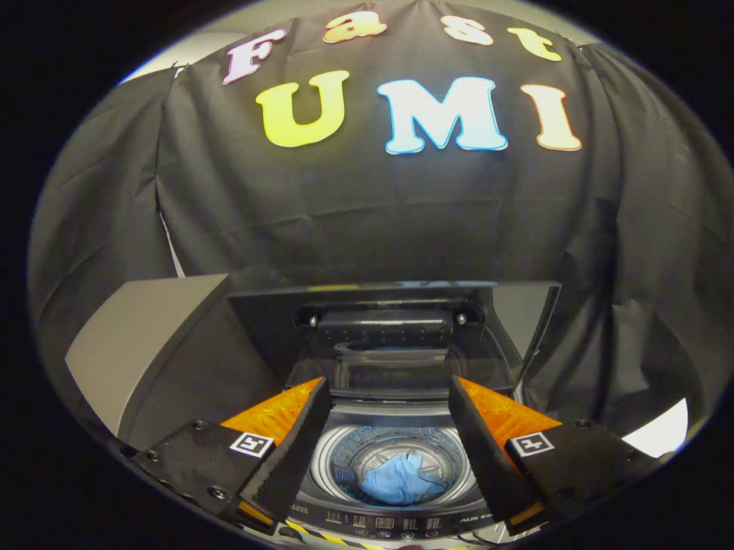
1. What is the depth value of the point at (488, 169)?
600 millimeters
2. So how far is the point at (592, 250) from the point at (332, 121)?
1015 millimeters
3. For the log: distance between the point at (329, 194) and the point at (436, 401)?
697 millimeters
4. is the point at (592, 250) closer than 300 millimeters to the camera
no
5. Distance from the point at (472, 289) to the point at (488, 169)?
588 millimeters
